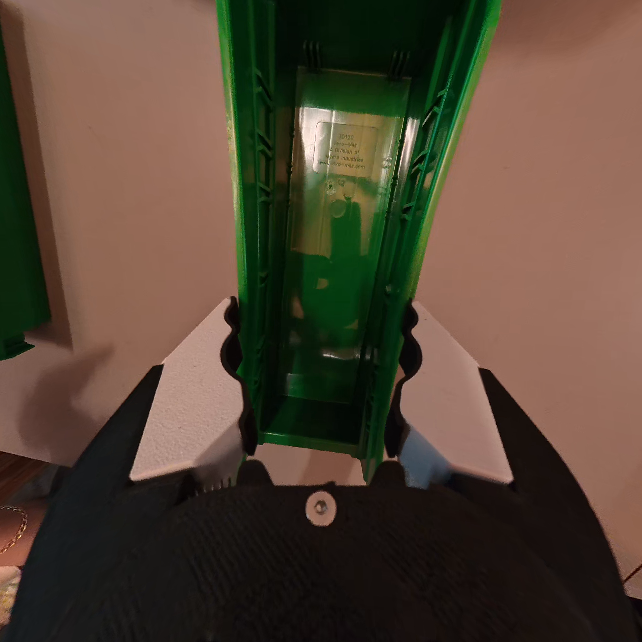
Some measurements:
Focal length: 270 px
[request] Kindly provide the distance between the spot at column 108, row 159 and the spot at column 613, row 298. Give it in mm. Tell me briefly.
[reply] Straight line: 465 millimeters.
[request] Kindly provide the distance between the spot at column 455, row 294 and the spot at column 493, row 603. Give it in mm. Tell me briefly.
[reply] Straight line: 245 millimeters.
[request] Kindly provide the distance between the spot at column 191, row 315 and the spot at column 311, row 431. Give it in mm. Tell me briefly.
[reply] Straight line: 172 millimeters.
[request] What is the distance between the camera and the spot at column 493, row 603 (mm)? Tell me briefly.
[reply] Looks like 40 millimeters.
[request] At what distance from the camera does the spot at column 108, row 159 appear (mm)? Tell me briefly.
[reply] Maybe 234 millimeters.
